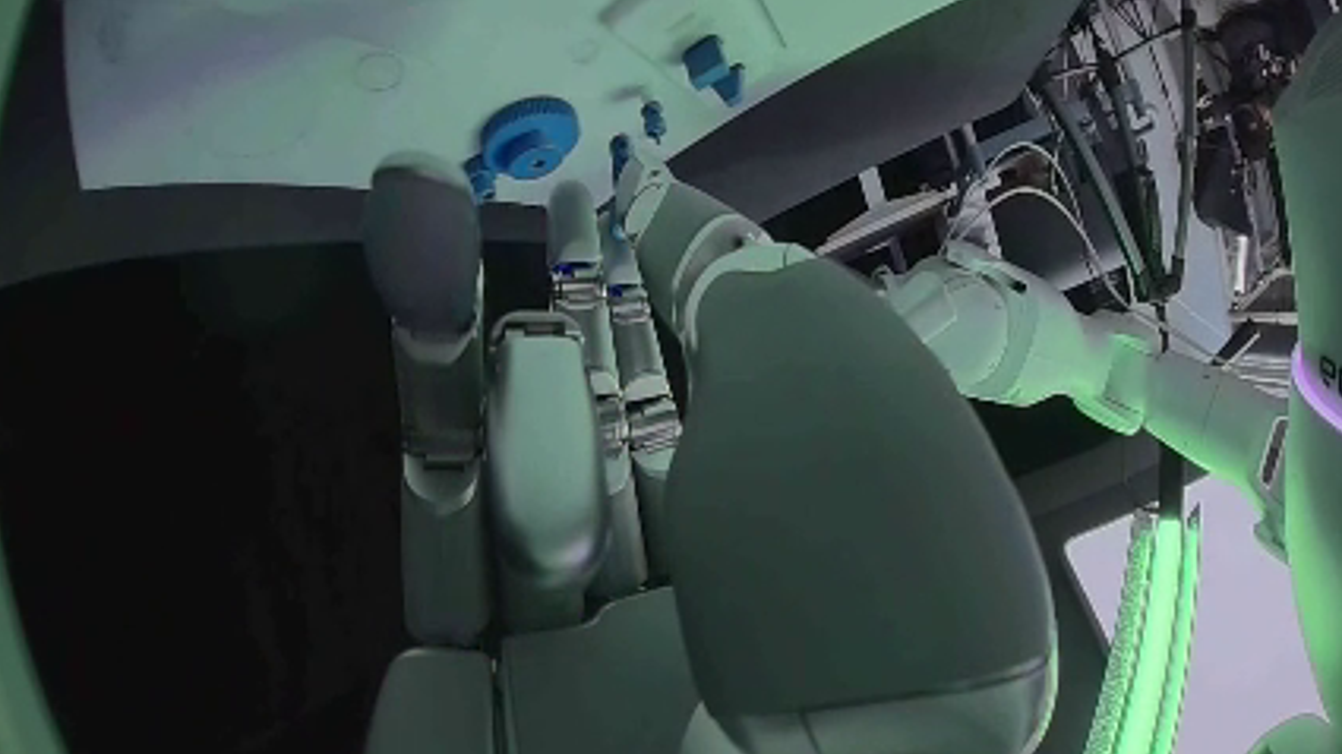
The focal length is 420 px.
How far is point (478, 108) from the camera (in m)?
0.196
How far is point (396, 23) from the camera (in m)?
0.123
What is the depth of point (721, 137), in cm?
36.8
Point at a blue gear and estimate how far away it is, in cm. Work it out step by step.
Location: (525, 143)
Edges: (530, 99), (530, 178)
Apparent size = 178 - 99 = 79 px
Real size: about 4.1 cm
Distance = focal length * real size / apparent size = 420 * 4.1 / 79 = 21.8 cm
